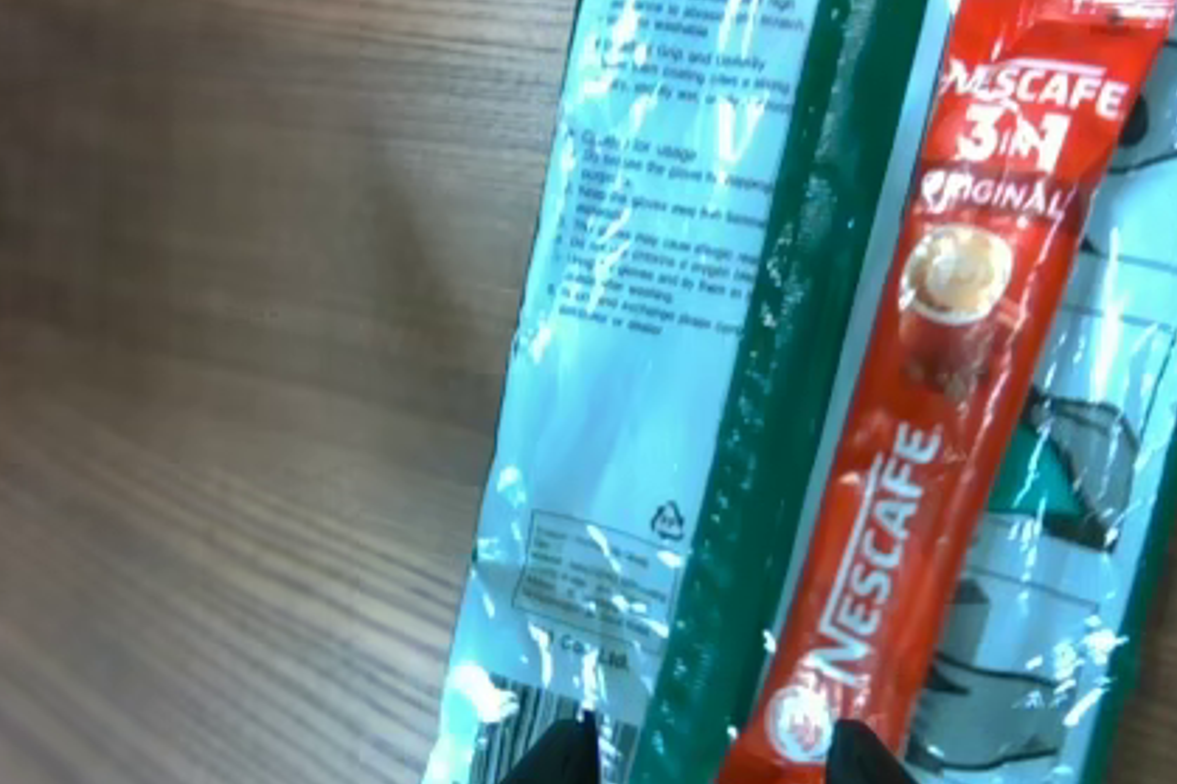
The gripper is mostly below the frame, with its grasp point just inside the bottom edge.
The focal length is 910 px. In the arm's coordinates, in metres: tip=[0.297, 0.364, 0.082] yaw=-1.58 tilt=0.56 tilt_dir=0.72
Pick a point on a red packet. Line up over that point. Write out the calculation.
Red packet: at (1051, 49)
Going straight down, the gripper lands at: (863, 621)
Error right in the picture ~ 0.029 m
Error up in the picture ~ 0.094 m
Picture right, in the arm's axes = (cos(yaw), sin(yaw)) = (cos(-1.58), sin(-1.58)) = (-0.009, -1.000)
Picture up, in the arm's axes = (-sin(yaw), cos(yaw)) = (1.000, -0.009)
Move = error right * picture right + error up * picture up = 0.029 * (-0.009, -1.000) + 0.094 * (1.000, -0.009) = (0.094, -0.030) m
Target = tip + move = (0.297, 0.364) + (0.094, -0.030) = (0.391, 0.334) m
Length of the move = sqrt(0.094**2 + (-0.030)**2) = 0.099 m
Lined up already (within 0.02 m)? 0.099 >= 0.02, so no
